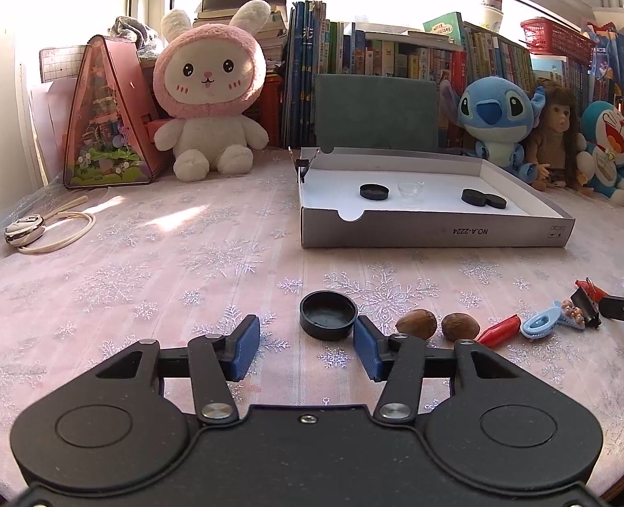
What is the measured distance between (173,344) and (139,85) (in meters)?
0.44

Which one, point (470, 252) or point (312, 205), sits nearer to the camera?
point (470, 252)

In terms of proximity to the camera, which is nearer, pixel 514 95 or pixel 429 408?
pixel 429 408

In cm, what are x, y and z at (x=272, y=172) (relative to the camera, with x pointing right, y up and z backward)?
(-5.5, 11.4, -41.3)

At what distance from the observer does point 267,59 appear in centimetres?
42.4

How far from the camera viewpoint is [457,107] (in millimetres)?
483

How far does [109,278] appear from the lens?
0.20m

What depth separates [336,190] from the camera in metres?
0.35

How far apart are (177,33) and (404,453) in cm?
51.7

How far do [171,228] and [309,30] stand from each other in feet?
1.36

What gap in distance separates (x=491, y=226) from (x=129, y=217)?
366 mm

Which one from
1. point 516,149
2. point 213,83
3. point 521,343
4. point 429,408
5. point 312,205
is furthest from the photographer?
point 516,149

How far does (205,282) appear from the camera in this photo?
0.663 feet

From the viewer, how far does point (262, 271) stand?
219mm

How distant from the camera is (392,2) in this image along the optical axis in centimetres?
58.3

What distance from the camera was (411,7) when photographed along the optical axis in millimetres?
579

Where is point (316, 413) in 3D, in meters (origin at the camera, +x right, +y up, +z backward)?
(0.001, -0.036, -0.061)

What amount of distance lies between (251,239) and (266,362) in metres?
0.13

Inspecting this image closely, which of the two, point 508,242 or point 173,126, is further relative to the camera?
point 173,126

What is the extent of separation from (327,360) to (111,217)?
0.970ft

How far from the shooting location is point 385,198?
33.4 centimetres

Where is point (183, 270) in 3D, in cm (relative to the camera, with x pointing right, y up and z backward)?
(-9.7, -1.3, -21.4)

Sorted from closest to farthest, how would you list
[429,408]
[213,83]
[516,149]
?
1. [429,408]
2. [213,83]
3. [516,149]
